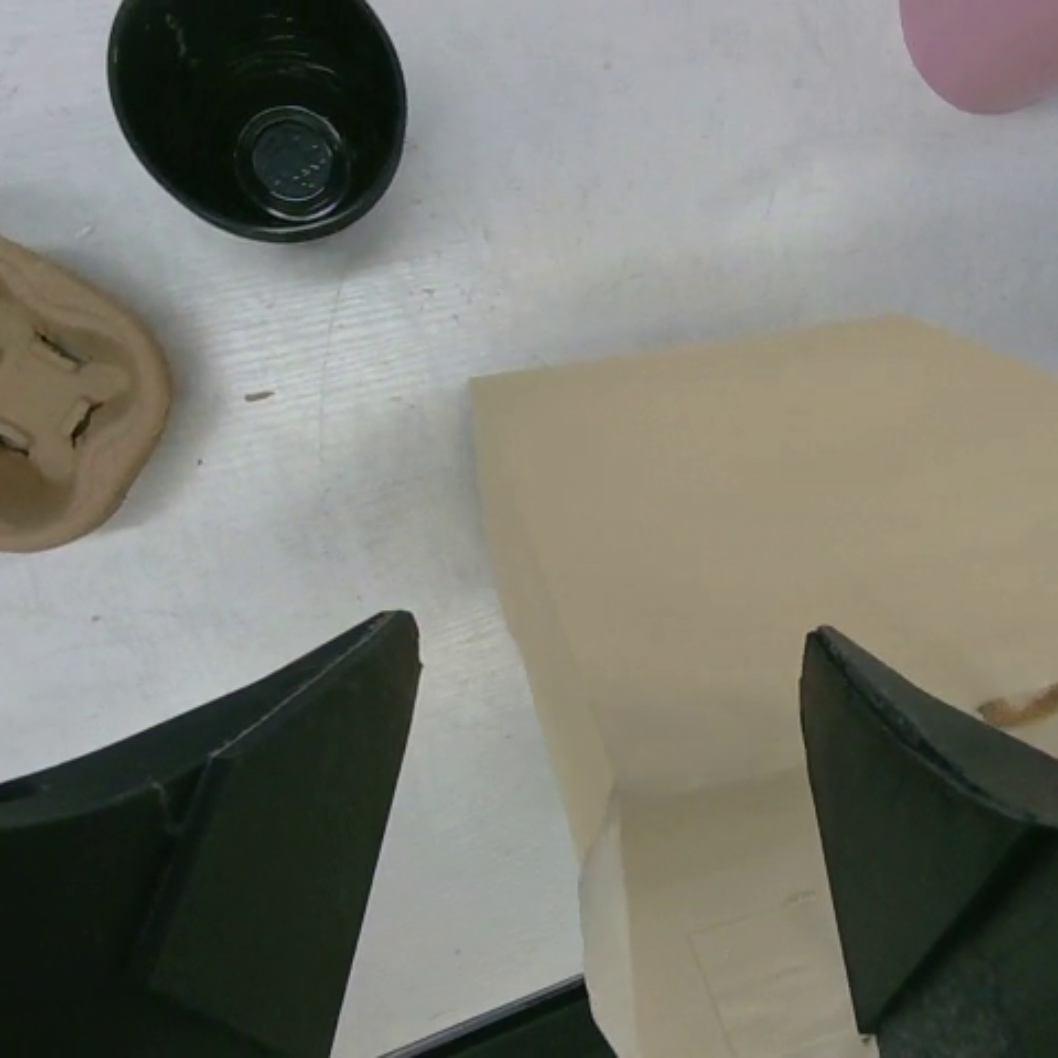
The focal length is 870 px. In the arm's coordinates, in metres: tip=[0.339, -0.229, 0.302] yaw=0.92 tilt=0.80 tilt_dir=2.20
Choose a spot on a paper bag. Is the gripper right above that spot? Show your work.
Paper bag: pixel (891, 483)
Spot straight below the gripper: (464, 500)
Gap right in the image ≈ 0.112 m
Gap up in the image ≈ 0.020 m
Image right, in the arm's axes = (cos(yaw), sin(yaw)) = (cos(0.92), sin(0.92)) = (0.606, 0.796)
Image up, in the arm's axes = (-sin(yaw), cos(yaw)) = (-0.796, 0.606)
Move = gap right × image right + gap up × image up = 0.112 × (0.606, 0.796) + 0.020 × (-0.796, 0.606) = (0.052, 0.101) m
New position = tip + move = (0.339, -0.229) + (0.052, 0.101) = (0.391, -0.128) m
Length of the move = √(0.052² + 0.101²) = 0.114 m
Lined up (within 0.02 m)? 0.114 ≥ 0.02, so no
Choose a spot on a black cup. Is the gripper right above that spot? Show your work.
Black cup: pixel (265, 109)
Spot straight below the gripper: (464, 500)
Gap right in the image ≈ -0.082 m
Gap up in the image ≈ 0.166 m
Image right, in the arm's axes = (cos(yaw), sin(yaw)) = (cos(0.92), sin(0.92)) = (0.606, 0.796)
Image up, in the arm's axes = (-sin(yaw), cos(yaw)) = (-0.796, 0.606)
Move = gap right × image right + gap up × image up = -0.082 × (0.606, 0.796) + 0.166 × (-0.796, 0.606) = (-0.182, 0.035) m
New position = tip + move = (0.339, -0.229) + (-0.182, 0.035) = (0.157, -0.194) m
Length of the move = √((-0.182)² + 0.035²) = 0.185 m
Lined up (within 0.02 m)? 0.185 ≥ 0.02, so no
